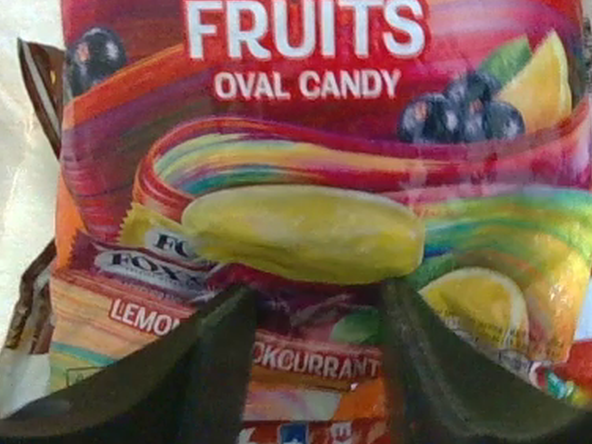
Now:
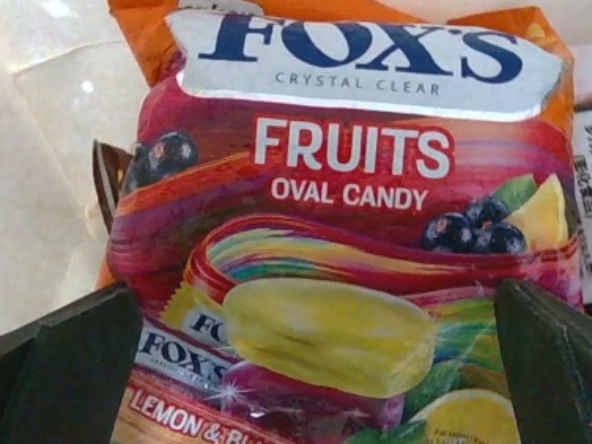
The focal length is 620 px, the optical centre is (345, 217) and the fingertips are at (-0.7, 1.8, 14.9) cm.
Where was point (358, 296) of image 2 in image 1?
[332, 200]
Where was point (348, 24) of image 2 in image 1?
out of view
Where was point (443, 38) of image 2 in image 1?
out of view
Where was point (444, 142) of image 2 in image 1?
[416, 8]
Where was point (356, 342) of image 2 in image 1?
[336, 245]
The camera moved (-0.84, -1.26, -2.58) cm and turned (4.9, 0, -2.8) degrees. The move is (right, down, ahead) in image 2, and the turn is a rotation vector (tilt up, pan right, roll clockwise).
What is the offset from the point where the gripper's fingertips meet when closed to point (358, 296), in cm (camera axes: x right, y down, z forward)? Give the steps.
In image 1: (332, 200)
Lens distortion: small
Without the rotation = (332, 200) rotated by (-4.9, 0, 2.8) degrees = (332, 252)
Disparity in y = 252 - 296 = -44 px
Pixels from centre = 252 - 217 = 35 px
Depth = (focal length * move down - pixels from centre * move ahead) / disparity = (620 * (-1.26) - 35 * (-2.58)) / (-44) = (-781.2 - (-90.3)) / (-44) = -690.9 / (-44) = 15.7 cm
Right of the camera = (x - centre x) * depth / focal length = (358 - 345) * 15.7 / 620 = 0.3 cm
Down from the camera = (y - centre y) * depth / focal length = (296 - 217) * 15.7 / 620 = 2.0 cm
From the fingertips = (right, down, depth) - fingertips = (0.3, 2.0, 15.7) - (-0.7, 1.8, 14.9) = (1.0, 0.2, 0.8) cm
Would the fingertips close on that exact spot? yes
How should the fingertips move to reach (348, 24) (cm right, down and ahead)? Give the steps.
In image 1: out of view, so can't triangulate
Depth ≈ 16.1 cm
Right of the camera = (x - centre x) * depth / focal length = (348 - 345) * 16.1 / 620 = 0.1 cm
Down from the camera = (y - centre y) * depth / focal length = (24 - 217) * 16.1 / 620 = -5.0 cm
From the fingertips = (right, down, depth) - fingertips = (0.1, -5.0, 16.1) - (-0.7, 1.8, 14.9) = (0.8, -6.8, 1.2) cm
Would the fingertips close on that exact spot? no
